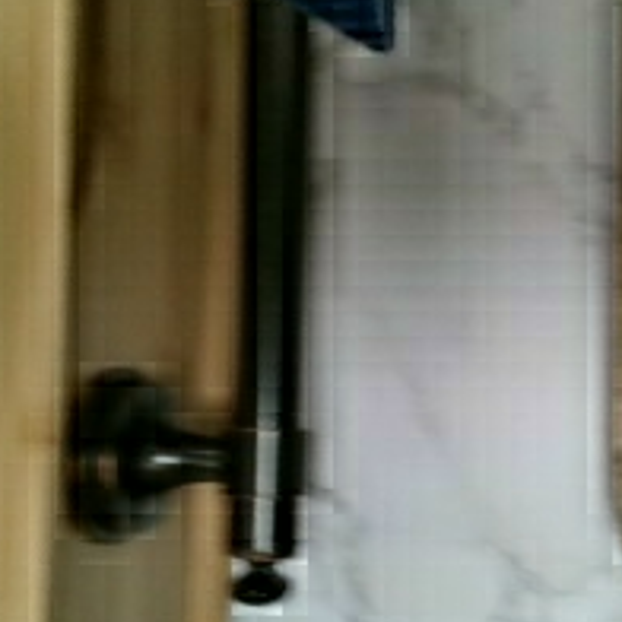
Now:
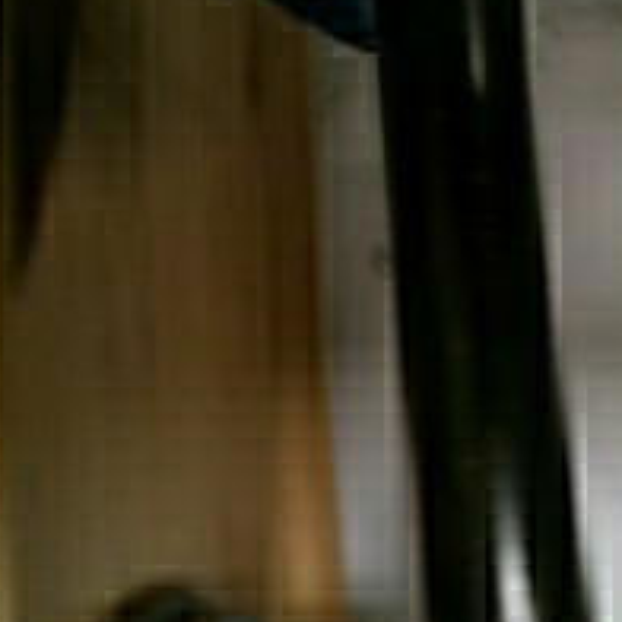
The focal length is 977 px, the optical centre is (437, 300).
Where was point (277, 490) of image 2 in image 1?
[196, 340]
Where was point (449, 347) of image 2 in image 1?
[250, 277]
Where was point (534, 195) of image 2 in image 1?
[299, 211]
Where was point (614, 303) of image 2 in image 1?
[404, 254]
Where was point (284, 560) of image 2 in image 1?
[197, 376]
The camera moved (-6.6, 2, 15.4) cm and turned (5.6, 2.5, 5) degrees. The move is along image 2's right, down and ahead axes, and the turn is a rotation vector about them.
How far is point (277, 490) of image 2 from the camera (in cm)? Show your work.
Same point in image 1: (196, 340)
Lens distortion: small
Corrected for the turn = (196, 340) rotated by (-5.6, -2.5, -5) degrees = (156, 461)
Disparity in x = 156 - 277 = -121 px
Pixels from centre = 156 - 437 = -281 px
Depth = (focal length * move right - pixels from centre * move ahead) / disparity = (977 * (-6.6) - (-281) * 15.4) / (-121) = (-6448.2 - (-4327.4)) / (-121) = -2120.8 / (-121) = 17.5 cm
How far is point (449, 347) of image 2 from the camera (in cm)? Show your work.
Same point in image 1: (250, 277)
Lens distortion: small
Corrected for the turn = (250, 277) rotated by (-5.6, -2.5, -5) degrees = (208, 391)
Disparity in x = 208 - 449 = -241 px
Pixels from centre = 208 - 437 = -229 px
Depth = (focal length * move right - pixels from centre * move ahead) / disparity = (977 * (-6.6) - (-229) * 15.4) / (-241) = (-6448.2 - (-3526.6)) / (-241) = -2921.6 / (-241) = 12.1 cm
